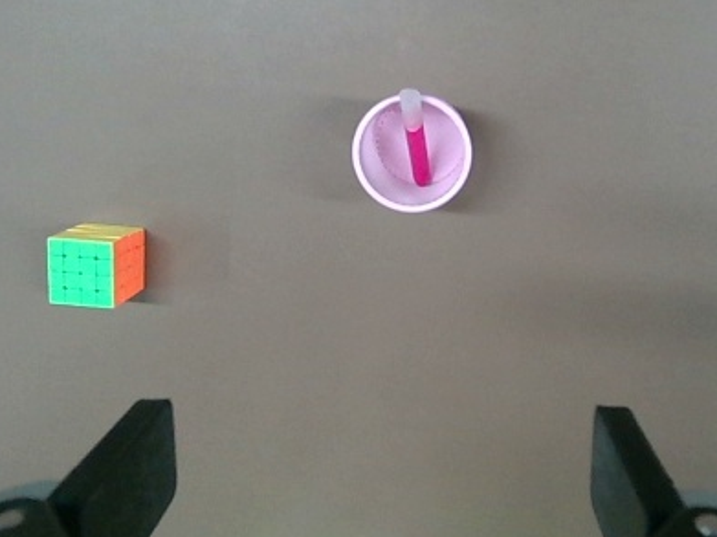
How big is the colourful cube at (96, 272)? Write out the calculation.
Physical size ≈ 7.5 cm
Edges: (96, 224), (96, 306)
Size in pixels = 306 − 224 = 82 px
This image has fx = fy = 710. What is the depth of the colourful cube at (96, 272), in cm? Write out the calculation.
Depth = focal length × physical size ÷ size in pixels = 710 × 7.5 ÷ 82 = 64.9 cm
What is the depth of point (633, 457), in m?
0.126
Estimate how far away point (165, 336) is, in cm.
67.9
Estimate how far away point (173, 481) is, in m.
0.156
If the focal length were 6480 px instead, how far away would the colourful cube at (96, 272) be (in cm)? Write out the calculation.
Depth = focal length × physical size ÷ size in pixels = 6480 × 7.5 ÷ 82 = 592.7 cm
